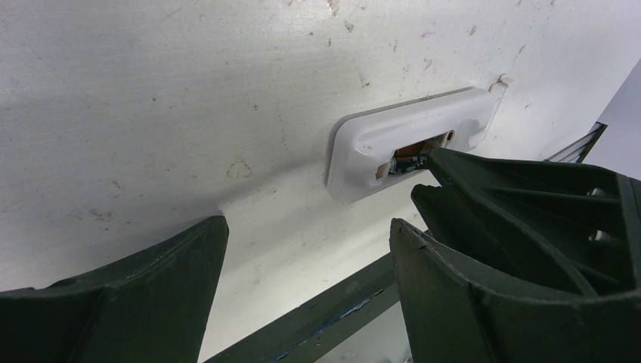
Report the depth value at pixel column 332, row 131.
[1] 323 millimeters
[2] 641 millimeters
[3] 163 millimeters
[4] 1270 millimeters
[3]
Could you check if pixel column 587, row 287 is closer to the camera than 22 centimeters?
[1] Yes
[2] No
[1]
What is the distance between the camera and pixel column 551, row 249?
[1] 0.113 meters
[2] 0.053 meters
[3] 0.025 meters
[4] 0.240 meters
[1]
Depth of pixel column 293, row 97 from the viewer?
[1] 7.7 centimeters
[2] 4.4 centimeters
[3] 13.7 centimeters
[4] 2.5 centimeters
[3]
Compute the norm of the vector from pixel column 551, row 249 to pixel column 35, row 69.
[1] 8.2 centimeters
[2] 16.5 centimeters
[2]
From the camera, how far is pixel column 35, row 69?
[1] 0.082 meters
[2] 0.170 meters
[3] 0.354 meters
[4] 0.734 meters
[1]
